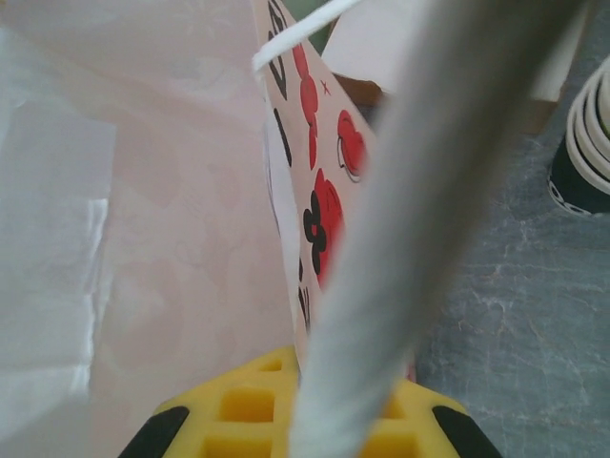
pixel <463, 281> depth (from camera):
0.333 metres.
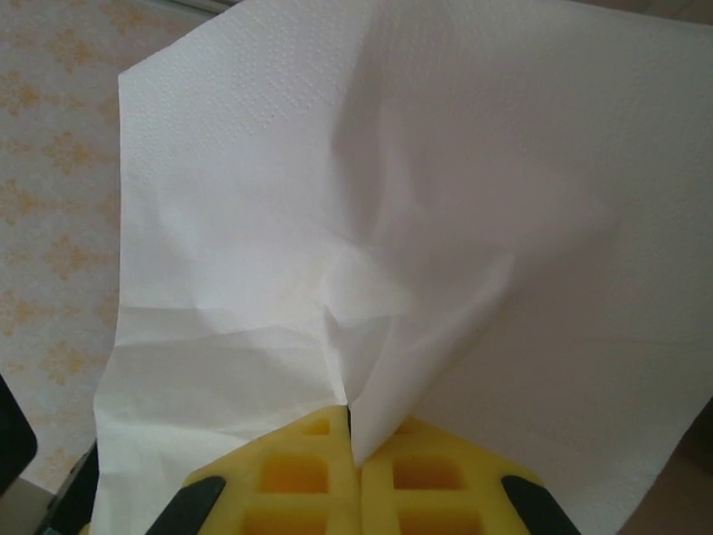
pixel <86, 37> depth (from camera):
0.602 metres.
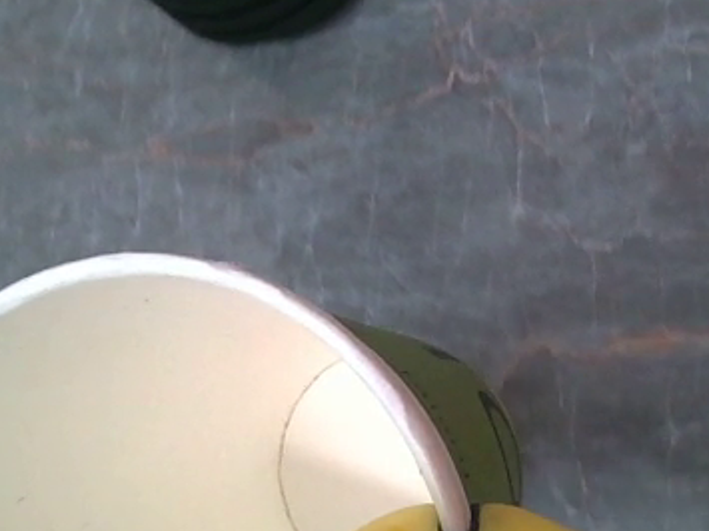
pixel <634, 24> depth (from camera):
0.227 metres.
